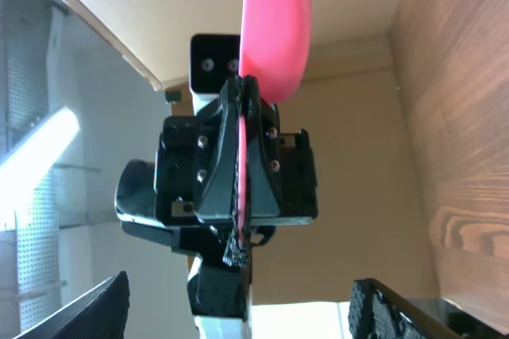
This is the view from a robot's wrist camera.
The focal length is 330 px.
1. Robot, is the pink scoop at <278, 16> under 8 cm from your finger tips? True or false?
false
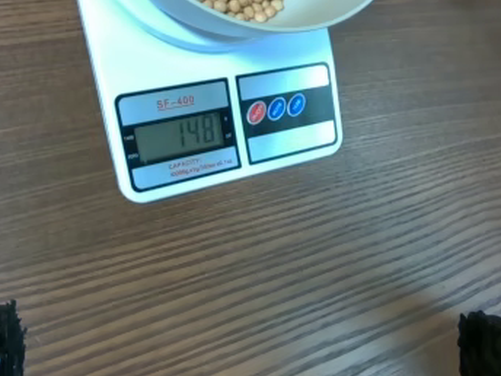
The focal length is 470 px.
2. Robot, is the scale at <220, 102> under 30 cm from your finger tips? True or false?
true
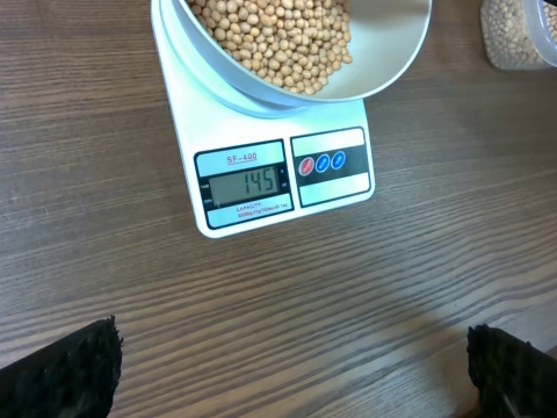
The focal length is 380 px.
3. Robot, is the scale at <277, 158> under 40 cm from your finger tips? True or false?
true
